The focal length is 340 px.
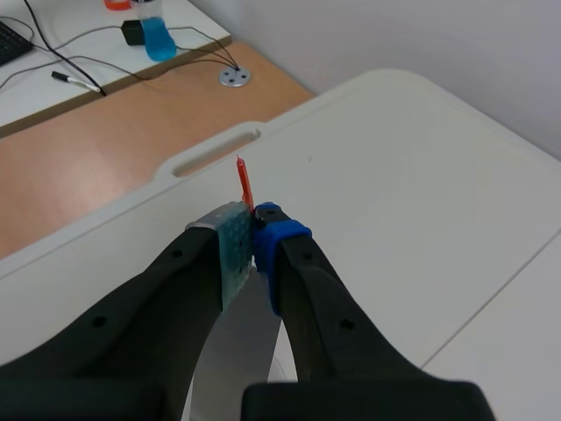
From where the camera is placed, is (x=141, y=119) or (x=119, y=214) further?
(x=141, y=119)

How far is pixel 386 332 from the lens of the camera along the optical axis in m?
0.261

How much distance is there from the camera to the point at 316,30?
2.077ft

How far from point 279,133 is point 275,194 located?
0.264 feet

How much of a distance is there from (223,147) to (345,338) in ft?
1.103

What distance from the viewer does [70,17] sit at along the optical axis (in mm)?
905

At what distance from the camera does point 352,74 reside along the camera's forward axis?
2.035 feet

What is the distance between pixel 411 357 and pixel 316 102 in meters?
0.284

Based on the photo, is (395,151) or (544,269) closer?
(544,269)

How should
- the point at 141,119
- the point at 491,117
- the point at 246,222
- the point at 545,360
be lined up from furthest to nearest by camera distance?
the point at 141,119 → the point at 491,117 → the point at 545,360 → the point at 246,222

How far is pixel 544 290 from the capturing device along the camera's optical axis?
27.8cm

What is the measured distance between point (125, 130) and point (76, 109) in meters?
0.142

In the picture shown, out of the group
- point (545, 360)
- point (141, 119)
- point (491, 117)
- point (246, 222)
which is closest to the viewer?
point (246, 222)

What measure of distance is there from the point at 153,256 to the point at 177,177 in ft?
0.278

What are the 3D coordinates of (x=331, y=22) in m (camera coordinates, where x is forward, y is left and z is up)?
(0.592, -0.080, 0.324)

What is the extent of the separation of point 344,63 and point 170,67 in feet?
1.405

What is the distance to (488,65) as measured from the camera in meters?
0.422

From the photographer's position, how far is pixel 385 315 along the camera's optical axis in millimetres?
268

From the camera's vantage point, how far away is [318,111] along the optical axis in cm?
39.4

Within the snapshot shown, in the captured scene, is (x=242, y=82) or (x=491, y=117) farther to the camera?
(x=242, y=82)

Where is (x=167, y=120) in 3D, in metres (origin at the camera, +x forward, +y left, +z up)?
(0.706, 0.243, 0.182)

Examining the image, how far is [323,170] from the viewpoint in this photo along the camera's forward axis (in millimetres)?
347

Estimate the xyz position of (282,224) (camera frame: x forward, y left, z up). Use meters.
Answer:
(0.109, 0.001, -0.005)
